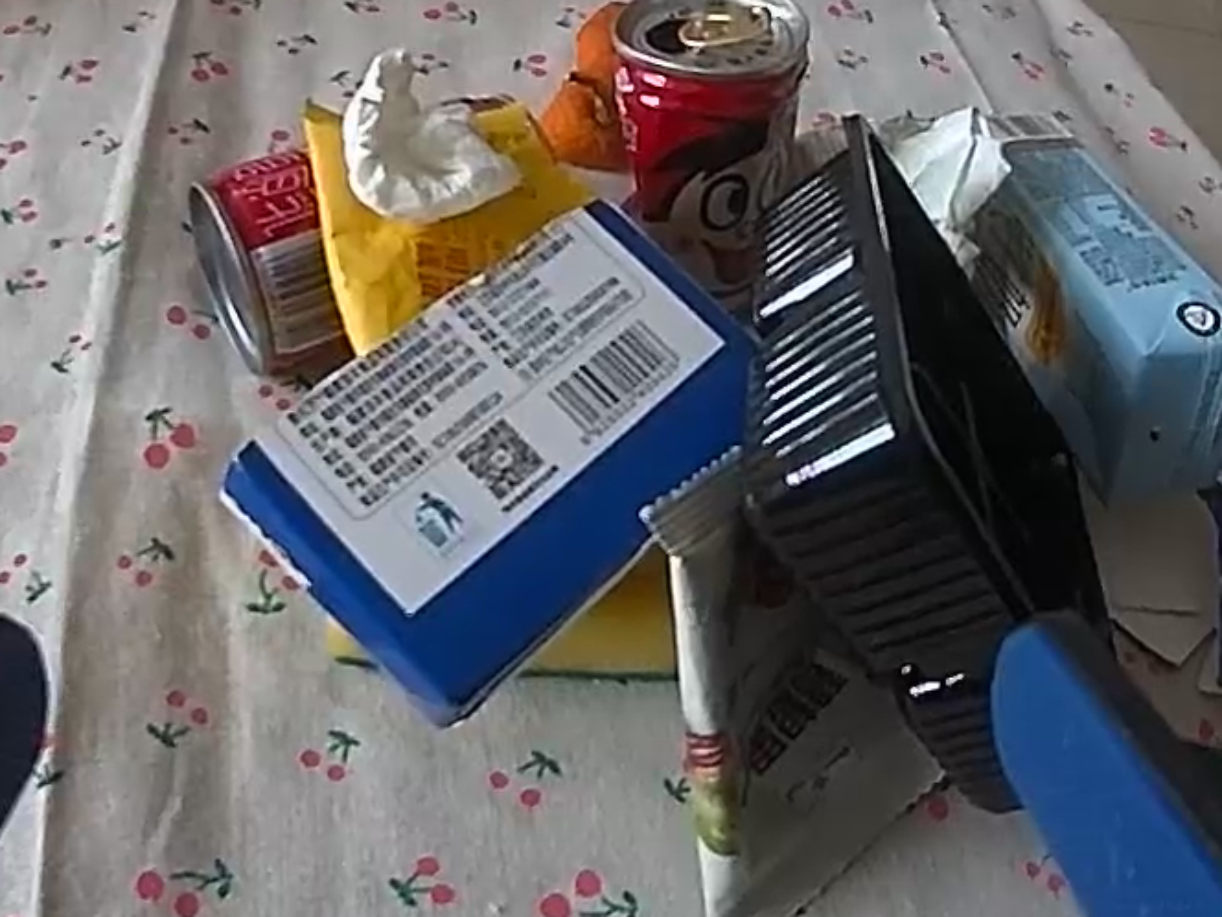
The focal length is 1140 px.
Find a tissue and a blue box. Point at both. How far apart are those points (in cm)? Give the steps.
Tissue: pixel (427, 196), depth ≈ 23.1 cm
Blue box: pixel (499, 424), depth ≈ 19.1 cm
Offset in the image plane ≈ 4.5 cm
Depth offset = 23.1 - 19.1 = 4.0 cm
Straight-line distance = sqrt(offset in the image plane^2 + depth offset^2) = sqrt(4.5^2 + 4.0^2) = 6.0 cm
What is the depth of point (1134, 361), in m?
0.218
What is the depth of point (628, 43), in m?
0.267
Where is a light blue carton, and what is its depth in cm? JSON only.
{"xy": [1108, 310], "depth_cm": 22.8}
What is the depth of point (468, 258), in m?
0.243
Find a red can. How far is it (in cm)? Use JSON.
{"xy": [711, 104], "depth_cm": 25.3}
